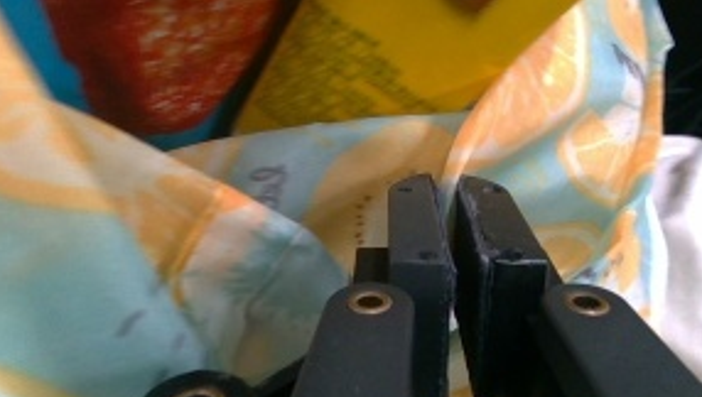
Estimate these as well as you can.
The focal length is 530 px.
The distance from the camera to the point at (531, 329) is 7.3 centimeters.
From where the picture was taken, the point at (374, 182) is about 10.2 centimeters away.
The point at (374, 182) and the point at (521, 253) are 3.5 centimeters apart.
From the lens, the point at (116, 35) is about 9.5 centimeters away.
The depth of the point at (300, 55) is 11.3 centimeters.
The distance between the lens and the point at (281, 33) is 11.7 centimeters.
